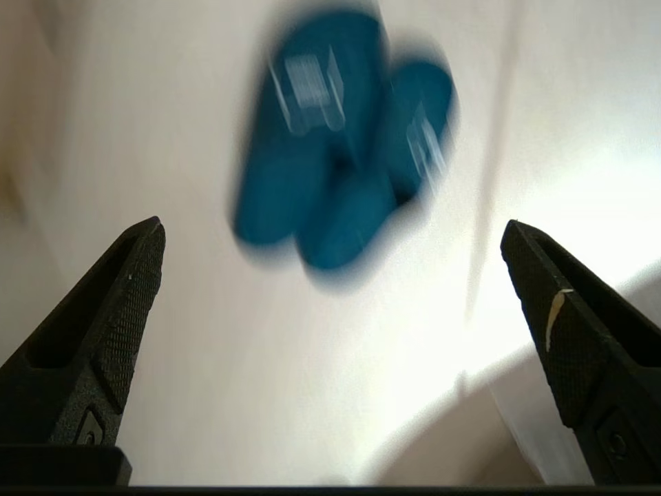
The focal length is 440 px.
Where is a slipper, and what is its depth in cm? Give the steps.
Location: (322, 83)
Edge pixels: (255, 117), (368, 141)
Size in the image = √((368 - 255)² + (141 - 117)²) = 116 px
Real size ≈ 11.7 cm
Depth = focal length × real size / size in the image = 440 × 11.7 / 116 = 44.4 cm
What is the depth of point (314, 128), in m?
0.439
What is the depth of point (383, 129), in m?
0.459
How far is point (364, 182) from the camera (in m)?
0.476
